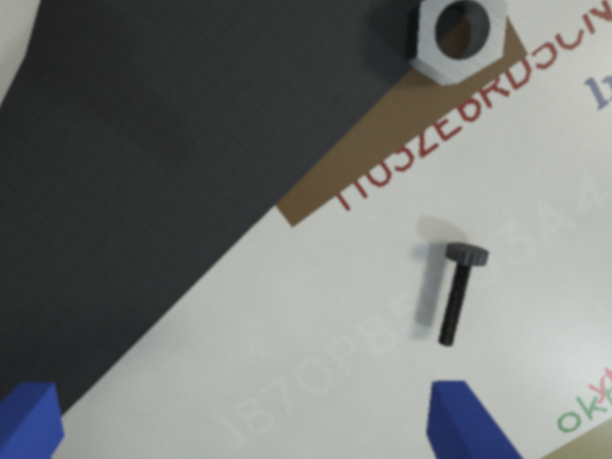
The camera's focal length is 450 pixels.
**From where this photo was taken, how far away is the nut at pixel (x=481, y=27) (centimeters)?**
Close to 14.2 cm.

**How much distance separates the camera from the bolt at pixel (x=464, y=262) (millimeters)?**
I'd estimate 157 mm.

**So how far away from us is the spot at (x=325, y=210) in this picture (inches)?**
Somewhere near 6.4 in.

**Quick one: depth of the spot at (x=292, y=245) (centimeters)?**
About 16.5 cm from the camera.

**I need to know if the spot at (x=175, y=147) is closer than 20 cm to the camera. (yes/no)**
yes

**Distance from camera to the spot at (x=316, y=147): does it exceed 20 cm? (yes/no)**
no

